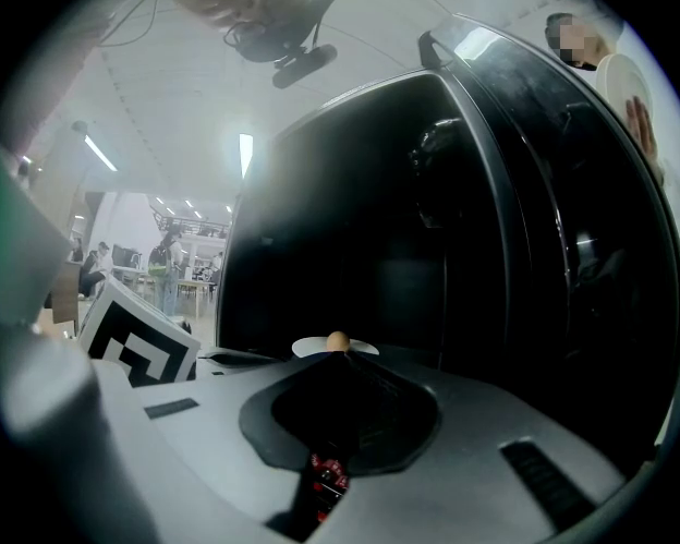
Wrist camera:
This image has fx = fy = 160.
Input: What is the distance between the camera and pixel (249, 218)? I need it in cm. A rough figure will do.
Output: Around 25 cm.
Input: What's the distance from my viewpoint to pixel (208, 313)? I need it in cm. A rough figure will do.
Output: Around 256 cm.
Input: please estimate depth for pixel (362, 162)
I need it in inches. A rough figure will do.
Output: Around 9 in.
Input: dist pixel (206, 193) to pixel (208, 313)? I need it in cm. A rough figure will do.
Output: Around 252 cm.
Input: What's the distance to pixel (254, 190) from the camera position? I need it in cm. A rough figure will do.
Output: Around 25 cm.
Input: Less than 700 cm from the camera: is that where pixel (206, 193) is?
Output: Yes.
